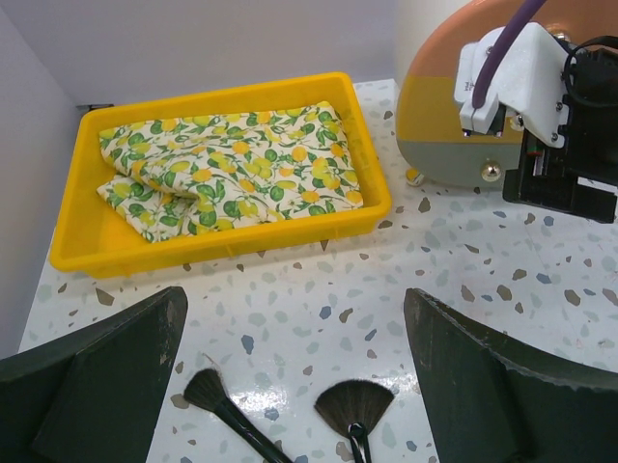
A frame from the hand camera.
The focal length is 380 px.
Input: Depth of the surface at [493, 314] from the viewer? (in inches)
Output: 15.7
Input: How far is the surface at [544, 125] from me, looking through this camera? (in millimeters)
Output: 226
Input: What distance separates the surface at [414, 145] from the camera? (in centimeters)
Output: 41.3
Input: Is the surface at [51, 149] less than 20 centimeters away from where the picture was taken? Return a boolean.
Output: False
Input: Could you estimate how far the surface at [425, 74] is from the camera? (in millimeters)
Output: 341
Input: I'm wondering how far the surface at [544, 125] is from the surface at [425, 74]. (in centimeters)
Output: 14.5
